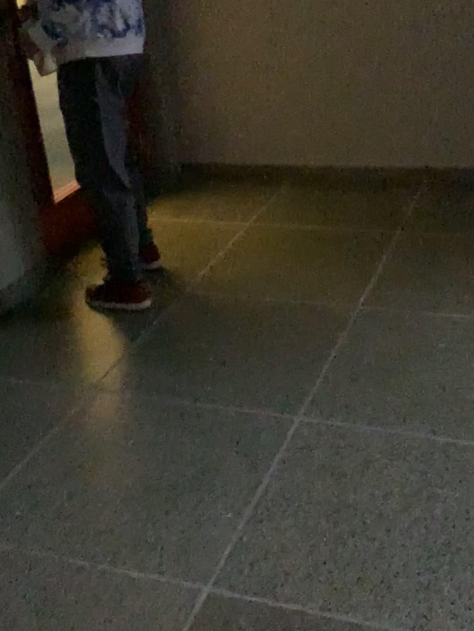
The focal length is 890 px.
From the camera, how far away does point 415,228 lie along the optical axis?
12.3 ft

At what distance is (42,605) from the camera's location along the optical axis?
1.92m

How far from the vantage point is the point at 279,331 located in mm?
2988

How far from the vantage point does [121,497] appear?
2.24 meters

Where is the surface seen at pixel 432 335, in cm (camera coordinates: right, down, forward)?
(63, 7, 288)

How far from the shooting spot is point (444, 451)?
2310mm

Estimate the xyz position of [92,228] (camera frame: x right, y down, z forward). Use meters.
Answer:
(-0.62, -0.38, 3.82)

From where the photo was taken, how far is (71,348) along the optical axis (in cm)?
301

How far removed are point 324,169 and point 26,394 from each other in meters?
2.22

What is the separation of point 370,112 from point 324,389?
2.02 meters

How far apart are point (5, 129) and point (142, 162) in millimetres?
830

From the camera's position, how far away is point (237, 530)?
2096mm

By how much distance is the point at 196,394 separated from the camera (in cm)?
267

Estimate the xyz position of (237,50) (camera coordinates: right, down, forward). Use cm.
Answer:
(0, -130, 432)

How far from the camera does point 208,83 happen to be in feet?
14.6
